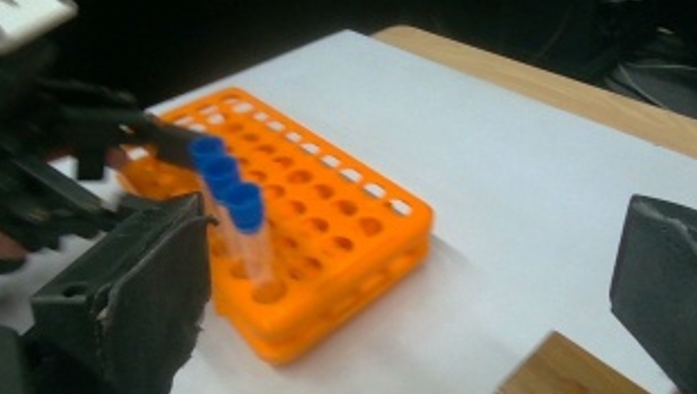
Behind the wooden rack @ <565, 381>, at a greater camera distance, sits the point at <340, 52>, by 42.7 centimeters.
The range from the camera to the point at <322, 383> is 26.0 centimeters.
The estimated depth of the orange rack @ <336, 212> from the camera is 29.4 centimeters.
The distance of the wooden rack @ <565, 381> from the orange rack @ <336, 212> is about 16.4 centimeters.
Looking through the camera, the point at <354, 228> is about 28.1 centimeters away.
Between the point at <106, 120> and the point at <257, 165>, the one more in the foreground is the point at <106, 120>.
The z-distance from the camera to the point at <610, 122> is 45.6 centimeters.
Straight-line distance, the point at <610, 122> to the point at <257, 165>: 33.8 centimeters.
